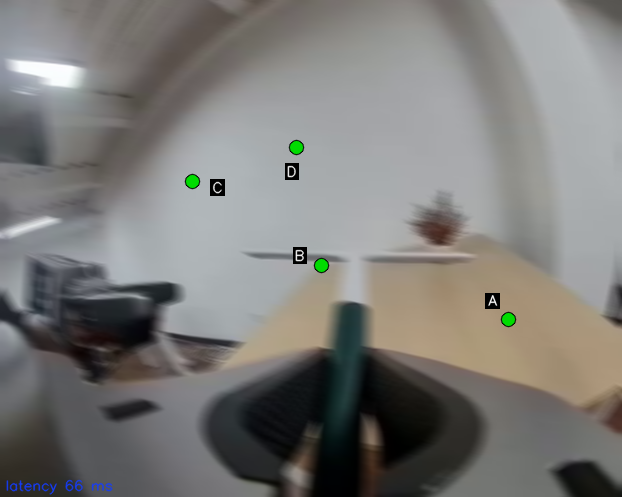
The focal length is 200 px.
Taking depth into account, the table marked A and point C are 205.1cm apart.
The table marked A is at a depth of 32.1cm.
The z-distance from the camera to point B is 129.3cm.
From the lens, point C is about 157.8cm away.
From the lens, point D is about 120.3cm away.
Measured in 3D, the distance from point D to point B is 77.8cm.
